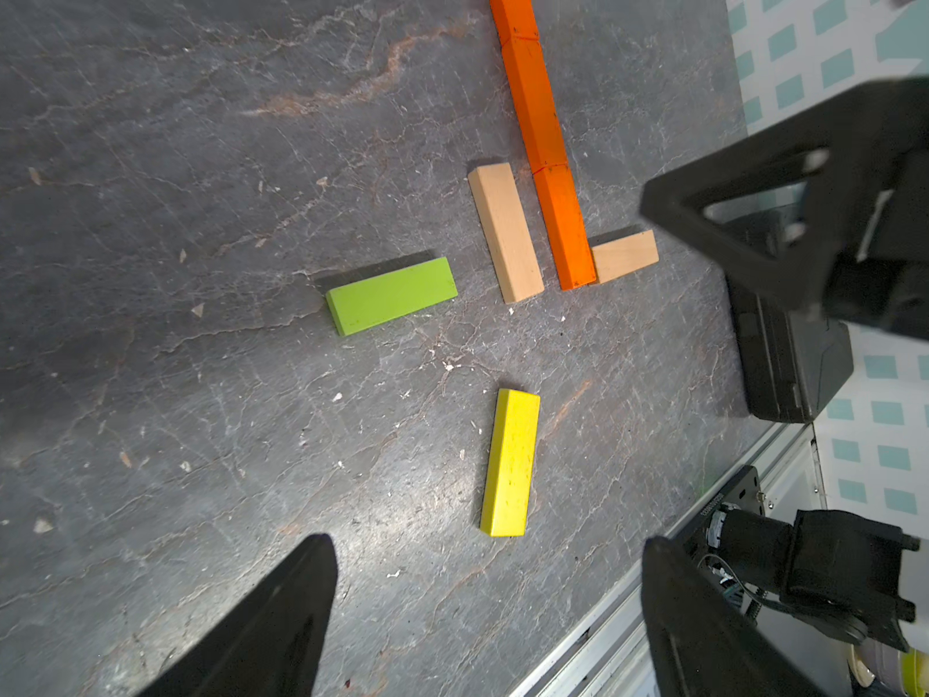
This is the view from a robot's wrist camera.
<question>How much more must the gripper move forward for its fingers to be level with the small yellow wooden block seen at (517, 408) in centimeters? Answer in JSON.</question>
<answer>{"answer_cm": 15.5}</answer>
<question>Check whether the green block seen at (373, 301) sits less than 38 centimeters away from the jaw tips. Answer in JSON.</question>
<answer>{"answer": true}</answer>
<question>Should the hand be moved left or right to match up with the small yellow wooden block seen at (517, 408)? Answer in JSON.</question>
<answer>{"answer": "right"}</answer>
